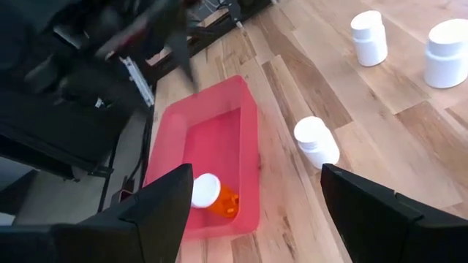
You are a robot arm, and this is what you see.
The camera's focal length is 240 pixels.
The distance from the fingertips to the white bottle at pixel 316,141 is 17.3cm.
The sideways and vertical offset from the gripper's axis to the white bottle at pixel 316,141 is 7.6cm right and 4.7cm down.
